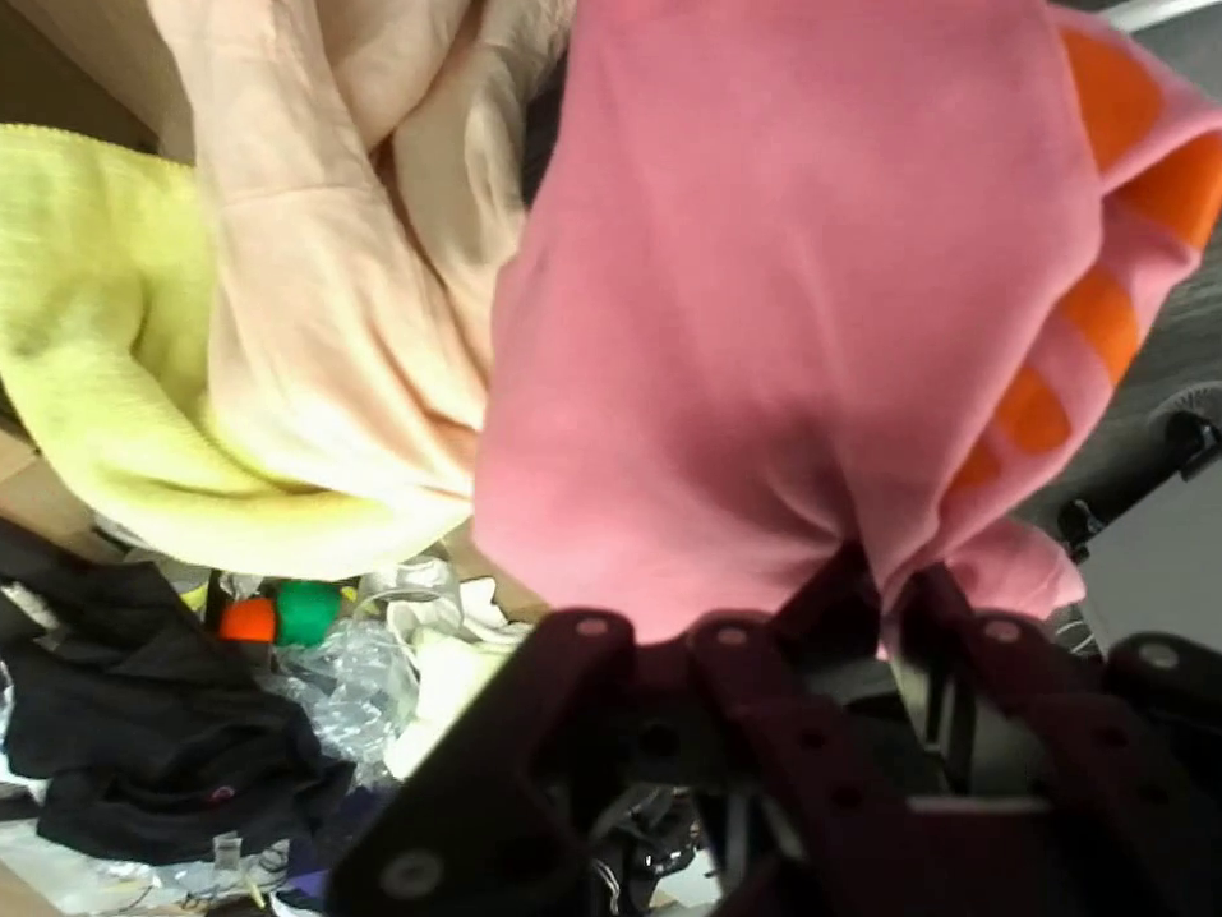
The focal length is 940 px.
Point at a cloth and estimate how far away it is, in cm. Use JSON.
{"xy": [174, 751], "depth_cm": 83.5}
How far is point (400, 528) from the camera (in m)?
0.330
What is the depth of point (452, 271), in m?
0.284
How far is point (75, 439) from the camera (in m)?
0.289
